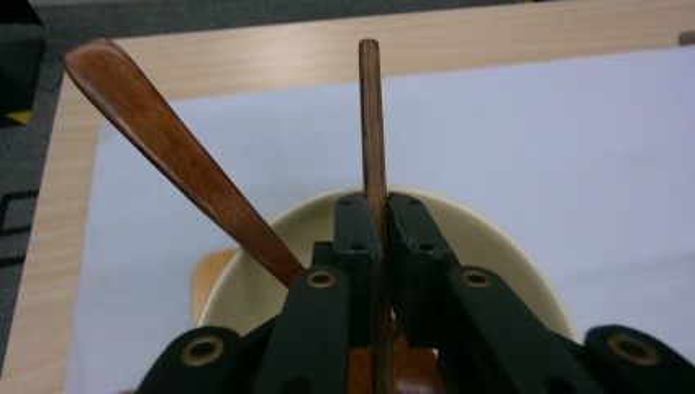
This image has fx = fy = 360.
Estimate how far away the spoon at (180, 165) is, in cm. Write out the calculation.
Physical span ≈ 1.4 cm
Edge pixels: (167, 178), (203, 146)
Apparent span = √((203 - 167)² + (178 - 146)²) = 48 px
Distance from the camera = focal length × physical span / apparent span = 360 × 1.4 / 48 = 10.5 cm
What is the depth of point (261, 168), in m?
0.215
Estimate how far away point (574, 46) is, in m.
0.314
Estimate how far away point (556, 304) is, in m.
0.116
